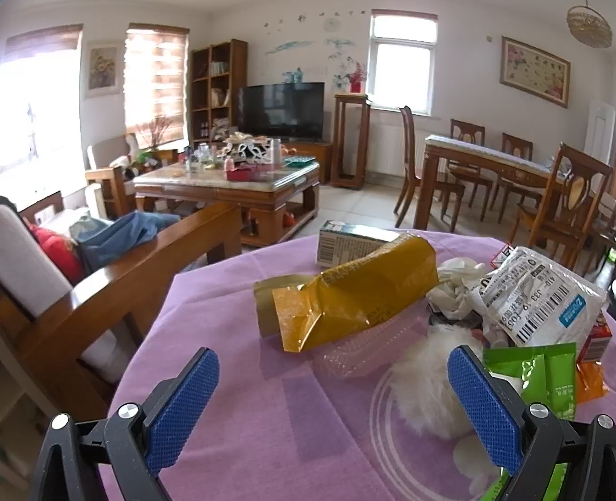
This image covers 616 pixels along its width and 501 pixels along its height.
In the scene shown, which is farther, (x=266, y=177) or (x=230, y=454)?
(x=266, y=177)

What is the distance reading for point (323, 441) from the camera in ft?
0.473

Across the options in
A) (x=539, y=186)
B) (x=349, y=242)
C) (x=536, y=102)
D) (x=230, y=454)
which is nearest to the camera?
(x=230, y=454)

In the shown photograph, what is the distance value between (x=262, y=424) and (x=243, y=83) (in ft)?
14.257

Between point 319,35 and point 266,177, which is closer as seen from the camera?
point 266,177

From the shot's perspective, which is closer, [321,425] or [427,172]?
[321,425]

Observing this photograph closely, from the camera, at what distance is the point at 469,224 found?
2430 mm

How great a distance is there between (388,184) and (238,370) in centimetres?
345.4

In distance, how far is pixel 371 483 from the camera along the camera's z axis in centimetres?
11.7

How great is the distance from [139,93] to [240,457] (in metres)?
4.207

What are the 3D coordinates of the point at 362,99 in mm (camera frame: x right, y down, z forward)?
(564, -1677, 2793)

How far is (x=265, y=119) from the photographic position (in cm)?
347.5

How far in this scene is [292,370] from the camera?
7.57 inches

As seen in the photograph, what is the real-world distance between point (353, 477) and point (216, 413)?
0.098 meters

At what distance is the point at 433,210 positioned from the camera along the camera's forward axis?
2.647 meters

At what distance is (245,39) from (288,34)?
0.695m

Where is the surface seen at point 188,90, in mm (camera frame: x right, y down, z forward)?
(-1860, -2487, 3602)

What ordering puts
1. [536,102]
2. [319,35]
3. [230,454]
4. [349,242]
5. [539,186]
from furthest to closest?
[319,35] > [536,102] > [539,186] > [349,242] > [230,454]

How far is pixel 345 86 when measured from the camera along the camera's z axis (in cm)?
314.4

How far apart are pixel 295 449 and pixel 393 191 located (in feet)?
10.779

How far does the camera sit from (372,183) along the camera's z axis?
11.101 ft

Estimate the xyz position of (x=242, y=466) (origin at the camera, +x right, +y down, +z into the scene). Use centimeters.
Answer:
(-4.2, 12.6, 13.0)

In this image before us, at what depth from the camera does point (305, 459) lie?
0.135 meters
